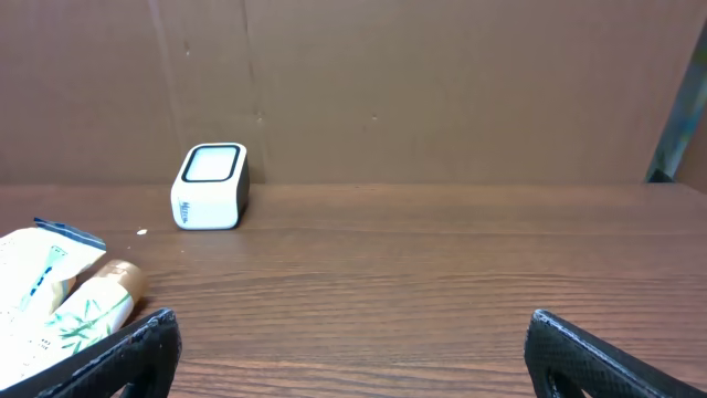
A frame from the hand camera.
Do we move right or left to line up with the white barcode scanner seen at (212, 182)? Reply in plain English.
Left for the white barcode scanner seen at (212, 182).
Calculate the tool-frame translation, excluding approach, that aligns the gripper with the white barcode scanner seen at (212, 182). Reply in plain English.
Aligning the claw with the white barcode scanner seen at (212, 182) in the end effector's frame takes 7.6 inches left and 4.5 inches down.
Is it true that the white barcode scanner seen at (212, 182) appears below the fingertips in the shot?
No.
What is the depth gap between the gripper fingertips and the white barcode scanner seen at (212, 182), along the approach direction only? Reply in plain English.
The white barcode scanner seen at (212, 182) is 15.1 inches ahead.
